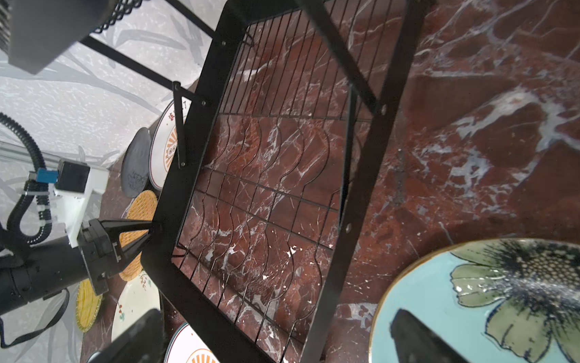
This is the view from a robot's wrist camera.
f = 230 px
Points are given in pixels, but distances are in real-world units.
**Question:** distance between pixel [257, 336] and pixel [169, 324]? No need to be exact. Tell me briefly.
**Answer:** Approximately 20 cm.

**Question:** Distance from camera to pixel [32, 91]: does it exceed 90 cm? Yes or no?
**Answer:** no

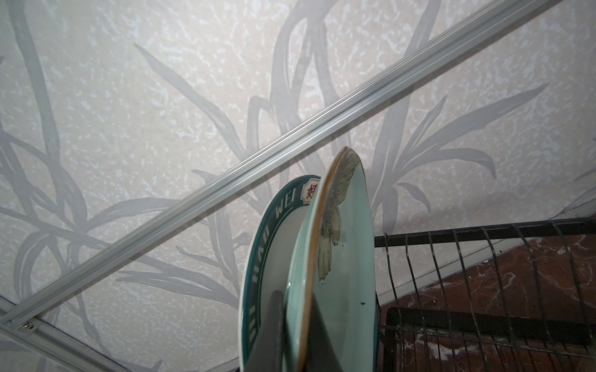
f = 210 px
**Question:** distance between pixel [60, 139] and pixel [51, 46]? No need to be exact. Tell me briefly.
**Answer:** Approximately 12 cm.

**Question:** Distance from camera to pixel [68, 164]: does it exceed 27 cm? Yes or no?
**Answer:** yes

